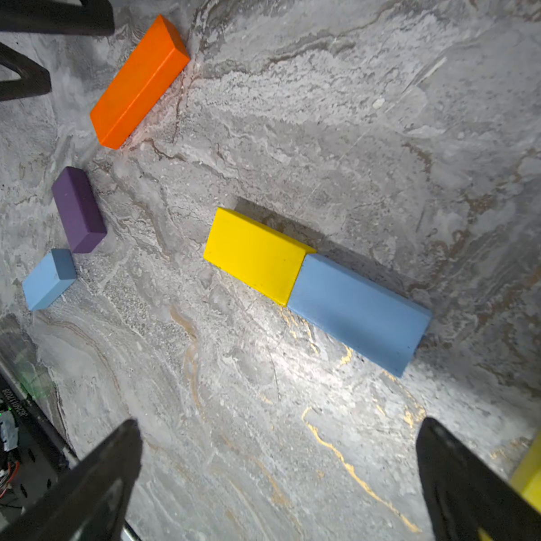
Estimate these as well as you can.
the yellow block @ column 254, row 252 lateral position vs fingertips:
16 mm left
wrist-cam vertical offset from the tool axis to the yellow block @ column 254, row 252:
21 mm up
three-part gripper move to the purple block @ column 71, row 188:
171 mm left, 30 mm up, 180 mm forward
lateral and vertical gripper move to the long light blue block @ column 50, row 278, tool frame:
201 mm left, 39 mm down
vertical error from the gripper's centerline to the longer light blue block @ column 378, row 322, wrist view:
8 mm up
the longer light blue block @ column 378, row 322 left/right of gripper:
right
